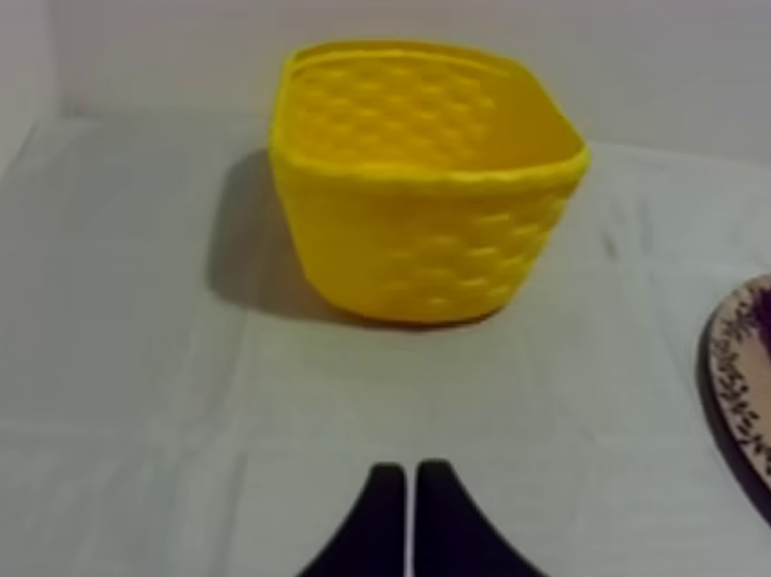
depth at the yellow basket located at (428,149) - 0.576 metres
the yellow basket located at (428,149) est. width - 0.169 metres
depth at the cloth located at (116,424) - 0.366 metres
